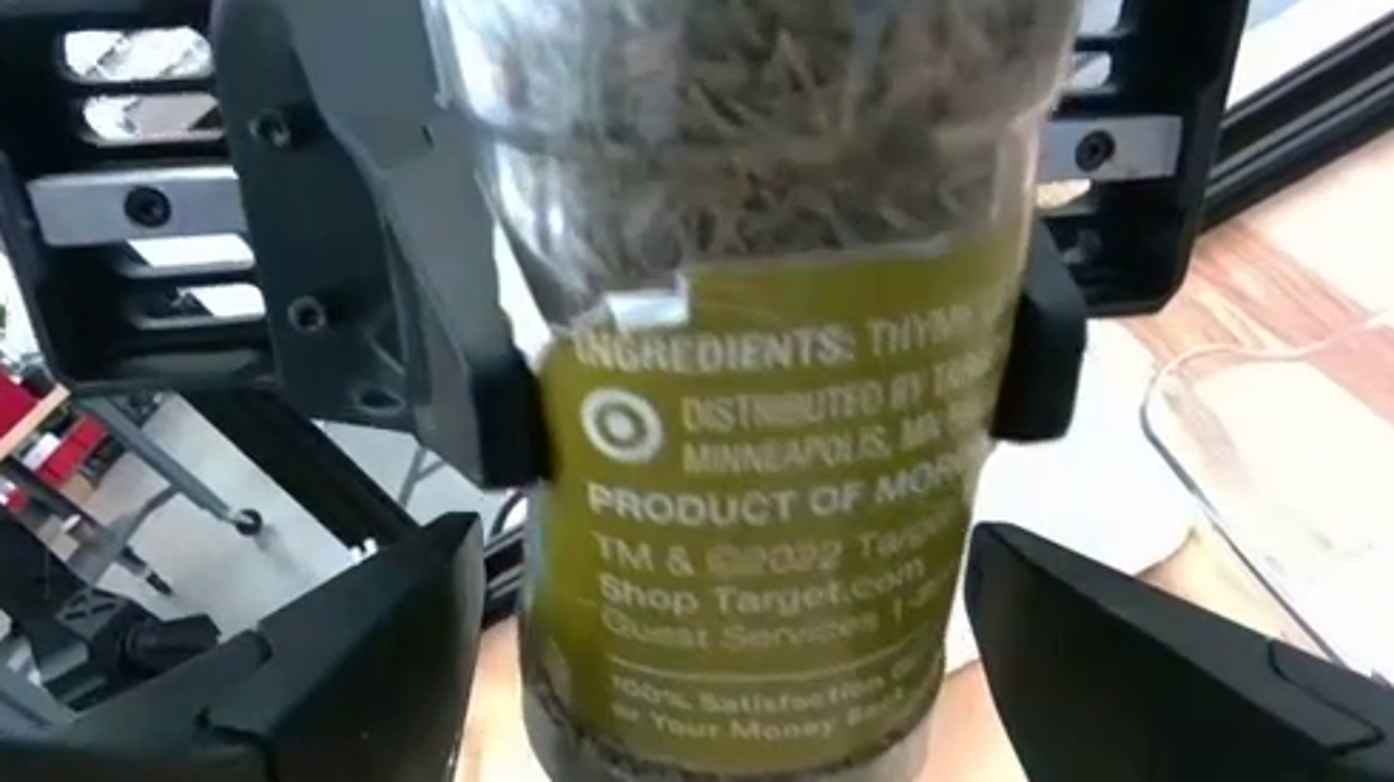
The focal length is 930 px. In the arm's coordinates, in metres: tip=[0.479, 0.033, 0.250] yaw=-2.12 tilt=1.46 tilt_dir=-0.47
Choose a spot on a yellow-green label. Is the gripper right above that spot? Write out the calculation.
Yellow-green label: at (766, 422)
Spot straight below the gripper: (731, 556)
Gap right in the picture ≈ 0.020 m
Gap up in the picture ≈ -0.035 m (measured parallel to the ground, though from here the point appears above the landing spot)
Picture right, in the arm's axes = (cos(yaw), sin(yaw)) = (cos(-2.12), sin(-2.12)) = (-0.522, -0.853)
Picture up, in the arm's axes = (-sin(yaw), cos(yaw)) = (0.853, -0.522)
Move = gap right × picture right + gap up × picture up = 0.020 × (-0.522, -0.853) + (-0.035) × (0.853, -0.522) = (-0.040, 0.001) m
Target = tip + move = (0.479, 0.033) + (-0.040, 0.001) = (0.439, 0.034) m
Length of the move = √((-0.040)² + 0.001²) = 0.040 m
Lined up (within 0.02 m)? 0.040 ≥ 0.02, so no
